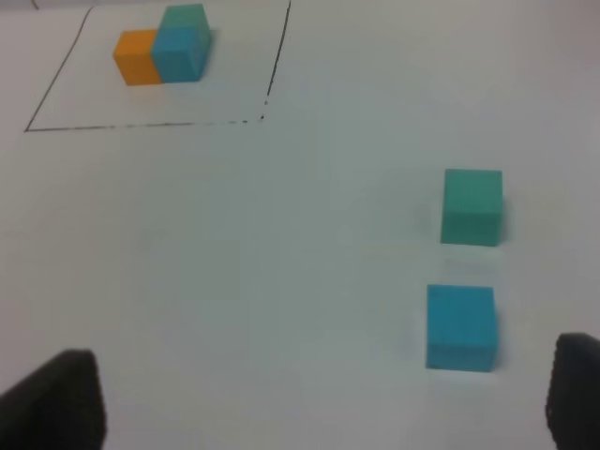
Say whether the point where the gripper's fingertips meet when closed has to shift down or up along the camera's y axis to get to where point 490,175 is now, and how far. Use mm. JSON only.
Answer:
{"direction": "up", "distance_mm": 66}

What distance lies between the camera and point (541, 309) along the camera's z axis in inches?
15.37

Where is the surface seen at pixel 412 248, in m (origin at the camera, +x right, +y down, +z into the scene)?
(0.084, 0.018, 0.435)

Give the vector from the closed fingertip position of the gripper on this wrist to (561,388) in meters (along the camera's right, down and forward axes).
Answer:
(0.049, 0.003, -0.005)

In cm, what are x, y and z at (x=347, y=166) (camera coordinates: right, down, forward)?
(3.9, -5.2, 49.7)

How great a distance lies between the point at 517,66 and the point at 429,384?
33.5cm

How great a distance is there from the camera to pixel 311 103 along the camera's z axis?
1.822 feet

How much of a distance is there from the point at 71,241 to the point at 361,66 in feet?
1.061

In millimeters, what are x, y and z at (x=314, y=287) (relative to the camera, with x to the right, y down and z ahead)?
(9, 46, 425)

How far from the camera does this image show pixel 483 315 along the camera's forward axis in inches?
13.88

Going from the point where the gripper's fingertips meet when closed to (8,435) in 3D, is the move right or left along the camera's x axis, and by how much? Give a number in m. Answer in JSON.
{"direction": "left", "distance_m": 0.046}

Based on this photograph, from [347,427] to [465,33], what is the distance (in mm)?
423

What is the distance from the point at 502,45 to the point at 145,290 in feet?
1.354

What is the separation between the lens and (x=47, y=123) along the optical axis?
0.590 m

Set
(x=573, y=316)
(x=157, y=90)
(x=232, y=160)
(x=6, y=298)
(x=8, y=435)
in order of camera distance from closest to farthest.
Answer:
1. (x=8, y=435)
2. (x=573, y=316)
3. (x=6, y=298)
4. (x=232, y=160)
5. (x=157, y=90)

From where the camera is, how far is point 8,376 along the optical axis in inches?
16.29

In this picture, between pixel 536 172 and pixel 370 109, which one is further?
pixel 370 109

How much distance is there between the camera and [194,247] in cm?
46.4

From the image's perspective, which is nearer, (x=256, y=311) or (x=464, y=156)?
(x=256, y=311)

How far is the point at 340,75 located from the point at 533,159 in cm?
20.7

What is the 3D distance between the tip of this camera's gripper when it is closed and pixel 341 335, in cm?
28.3

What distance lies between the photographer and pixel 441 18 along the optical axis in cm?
61.3

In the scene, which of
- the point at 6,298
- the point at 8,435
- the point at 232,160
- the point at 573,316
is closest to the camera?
the point at 8,435

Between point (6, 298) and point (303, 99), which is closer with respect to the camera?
point (6, 298)

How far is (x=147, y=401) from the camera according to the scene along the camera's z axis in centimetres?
38.7

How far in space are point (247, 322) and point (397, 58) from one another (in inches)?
12.69

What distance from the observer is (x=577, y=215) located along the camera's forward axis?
43.4 cm
